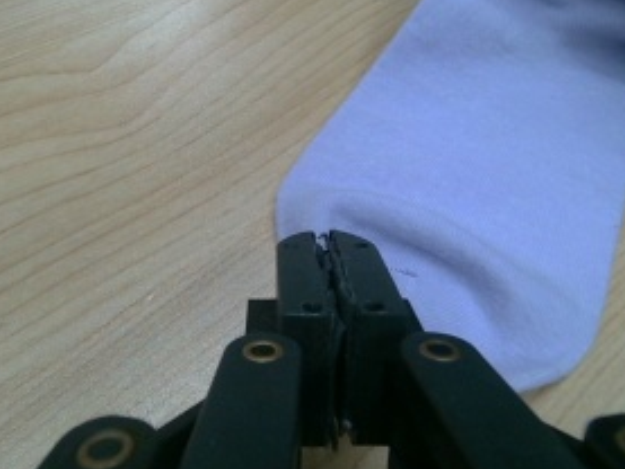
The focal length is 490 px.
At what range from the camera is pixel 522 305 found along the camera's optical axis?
0.331 ft

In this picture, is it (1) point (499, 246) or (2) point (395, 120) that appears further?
(2) point (395, 120)

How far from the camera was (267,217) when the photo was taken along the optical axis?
0.411ft

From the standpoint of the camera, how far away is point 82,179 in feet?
0.406

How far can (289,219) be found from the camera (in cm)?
11.6

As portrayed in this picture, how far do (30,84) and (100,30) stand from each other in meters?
0.030

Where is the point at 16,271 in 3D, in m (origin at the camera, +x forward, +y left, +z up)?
(0.108, 0.069, -0.009)

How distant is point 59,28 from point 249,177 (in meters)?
0.084

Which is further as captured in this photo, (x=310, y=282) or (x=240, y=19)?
(x=240, y=19)

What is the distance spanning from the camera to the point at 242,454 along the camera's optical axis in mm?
53

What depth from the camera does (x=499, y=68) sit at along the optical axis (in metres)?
0.158

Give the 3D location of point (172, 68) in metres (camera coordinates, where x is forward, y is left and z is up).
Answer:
(0.149, 0.043, 0.051)

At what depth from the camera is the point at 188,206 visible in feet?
0.408

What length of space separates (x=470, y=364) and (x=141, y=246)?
0.081 metres

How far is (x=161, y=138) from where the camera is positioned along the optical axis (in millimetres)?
134

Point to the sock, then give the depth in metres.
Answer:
(490, 167), 0.129 metres

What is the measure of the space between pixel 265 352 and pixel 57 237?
71 millimetres
